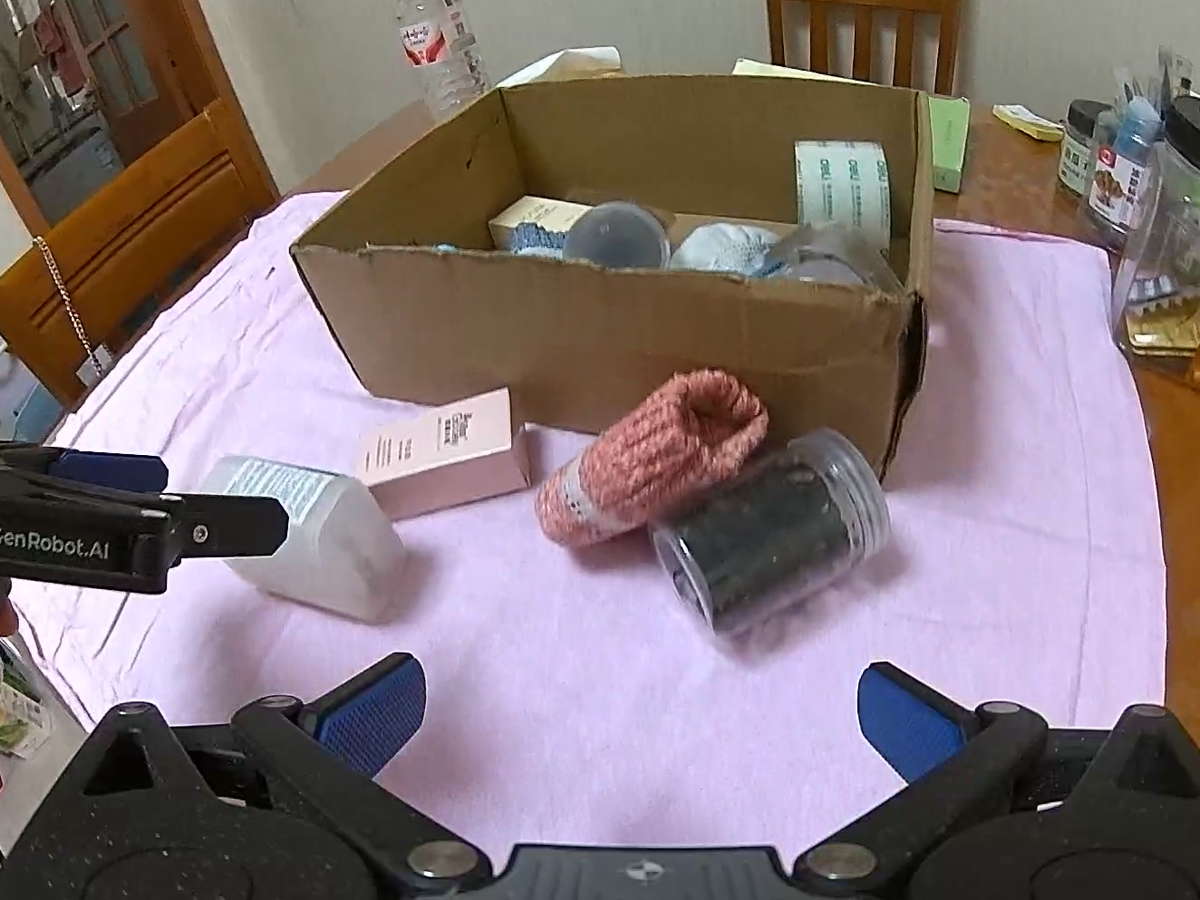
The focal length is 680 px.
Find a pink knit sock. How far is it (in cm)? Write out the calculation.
Position in the image: (594, 501)
Endpoints: (554, 541), (748, 391)
Size in the image = √((748 − 554)² + (541 − 391)²) = 245 px
Physical size ≈ 9.4 cm
Depth = focal length × physical size / size in the image = 680 × 9.4 / 245 = 26.1 cm
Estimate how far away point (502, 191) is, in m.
0.44
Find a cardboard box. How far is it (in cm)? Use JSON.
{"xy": [428, 325], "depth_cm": 29.5}
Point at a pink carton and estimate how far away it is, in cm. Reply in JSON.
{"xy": [463, 452], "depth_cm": 29.2}
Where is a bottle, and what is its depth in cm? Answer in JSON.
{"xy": [442, 55], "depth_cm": 52.7}
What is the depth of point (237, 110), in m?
1.62
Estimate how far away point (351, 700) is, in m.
0.10
